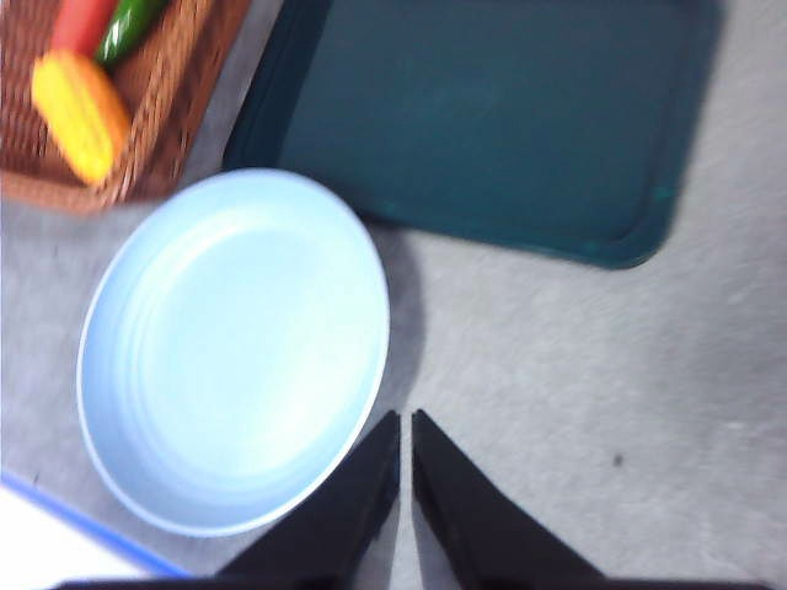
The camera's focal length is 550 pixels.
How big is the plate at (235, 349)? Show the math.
True size ≈ 19.3 cm
Edges: (147, 521), (316, 184)
Size in the image = √((316 - 147)² + (521 - 184)²) = 377 px
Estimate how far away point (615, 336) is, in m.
0.26
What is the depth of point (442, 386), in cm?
27.8
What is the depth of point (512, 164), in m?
0.29
